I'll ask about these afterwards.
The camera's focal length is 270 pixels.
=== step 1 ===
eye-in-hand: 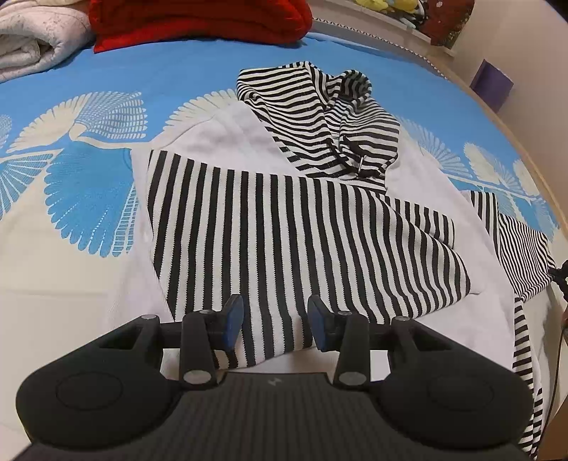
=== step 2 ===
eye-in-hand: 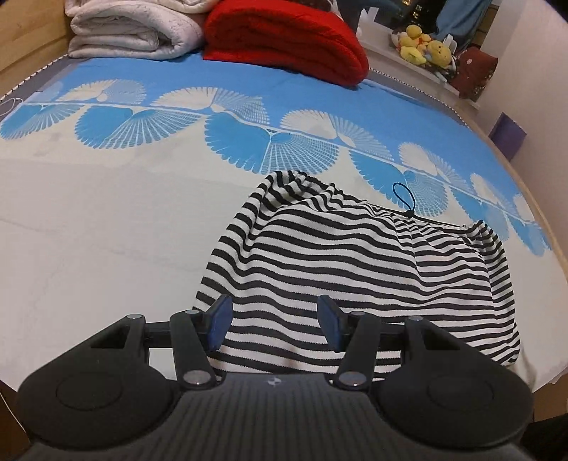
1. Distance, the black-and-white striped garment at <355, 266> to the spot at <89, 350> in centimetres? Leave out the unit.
26.5
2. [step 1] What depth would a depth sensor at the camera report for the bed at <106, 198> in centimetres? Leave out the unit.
24.8
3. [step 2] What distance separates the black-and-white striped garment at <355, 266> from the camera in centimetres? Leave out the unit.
28.4
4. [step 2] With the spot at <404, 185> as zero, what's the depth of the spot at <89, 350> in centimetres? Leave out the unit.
-47.4
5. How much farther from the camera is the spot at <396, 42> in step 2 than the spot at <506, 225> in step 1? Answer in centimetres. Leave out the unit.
103.9
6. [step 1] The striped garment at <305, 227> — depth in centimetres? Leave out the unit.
26.5
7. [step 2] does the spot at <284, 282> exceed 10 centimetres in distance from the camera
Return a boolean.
True
